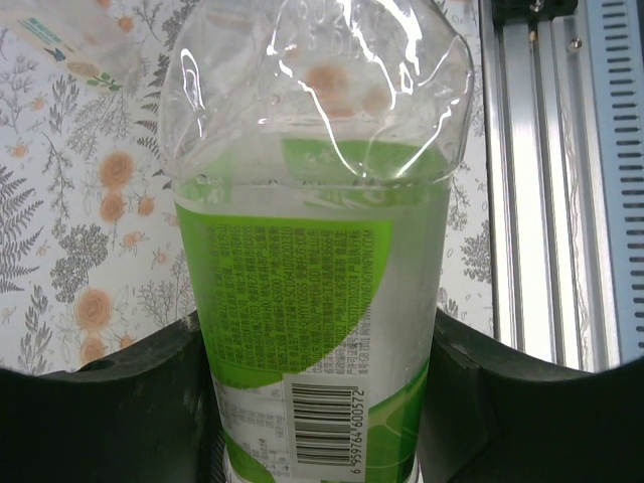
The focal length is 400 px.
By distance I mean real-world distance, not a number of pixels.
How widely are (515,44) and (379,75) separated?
0.38 m

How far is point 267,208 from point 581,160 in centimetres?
36.5

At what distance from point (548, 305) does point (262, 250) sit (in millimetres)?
327

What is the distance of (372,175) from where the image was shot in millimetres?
63

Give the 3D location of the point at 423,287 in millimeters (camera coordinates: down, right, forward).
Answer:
(8, 19, 71)

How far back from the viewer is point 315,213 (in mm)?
64

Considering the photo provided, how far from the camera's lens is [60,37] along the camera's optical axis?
0.34 meters

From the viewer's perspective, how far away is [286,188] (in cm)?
6.3

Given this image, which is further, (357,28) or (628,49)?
(628,49)

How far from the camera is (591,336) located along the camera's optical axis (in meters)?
0.31

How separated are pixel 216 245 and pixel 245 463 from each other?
0.06m

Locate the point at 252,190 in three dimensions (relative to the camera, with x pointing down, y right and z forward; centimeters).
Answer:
(-0.8, -1.1, 6.4)

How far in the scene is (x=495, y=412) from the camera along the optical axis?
0.06m

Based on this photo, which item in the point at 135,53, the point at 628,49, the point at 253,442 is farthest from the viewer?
the point at 135,53

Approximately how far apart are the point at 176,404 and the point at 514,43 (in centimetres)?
41.7

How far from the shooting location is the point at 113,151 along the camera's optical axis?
42.1cm

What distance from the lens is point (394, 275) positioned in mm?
67

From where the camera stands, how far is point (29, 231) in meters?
0.42

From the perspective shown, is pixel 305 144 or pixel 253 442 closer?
pixel 305 144

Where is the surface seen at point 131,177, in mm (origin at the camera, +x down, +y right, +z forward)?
(-68, -196, 412)

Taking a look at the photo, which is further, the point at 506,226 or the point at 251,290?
the point at 506,226

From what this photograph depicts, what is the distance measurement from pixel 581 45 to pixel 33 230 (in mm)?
573

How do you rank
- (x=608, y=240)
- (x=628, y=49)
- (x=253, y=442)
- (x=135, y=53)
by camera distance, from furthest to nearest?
(x=135, y=53)
(x=628, y=49)
(x=608, y=240)
(x=253, y=442)
